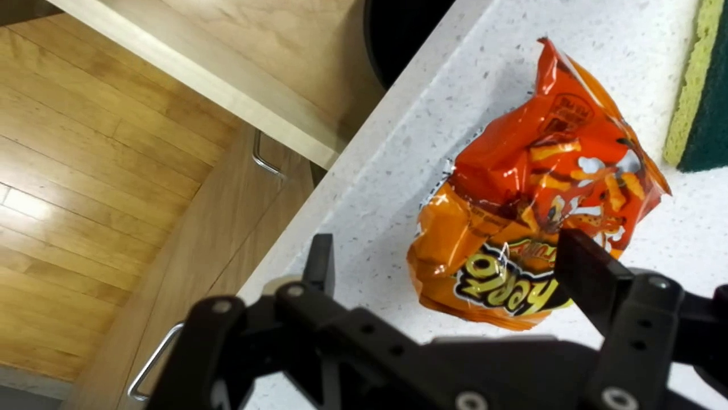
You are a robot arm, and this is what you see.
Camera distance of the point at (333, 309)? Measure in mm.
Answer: Around 103 mm.
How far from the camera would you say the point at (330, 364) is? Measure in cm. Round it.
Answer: Around 10 cm.
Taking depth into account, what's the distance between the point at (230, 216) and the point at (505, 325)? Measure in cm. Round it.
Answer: Around 42 cm.
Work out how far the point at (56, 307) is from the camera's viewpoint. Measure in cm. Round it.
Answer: Around 118 cm.
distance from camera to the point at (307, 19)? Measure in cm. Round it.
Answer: Around 29 cm.
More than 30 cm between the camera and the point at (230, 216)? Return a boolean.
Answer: True
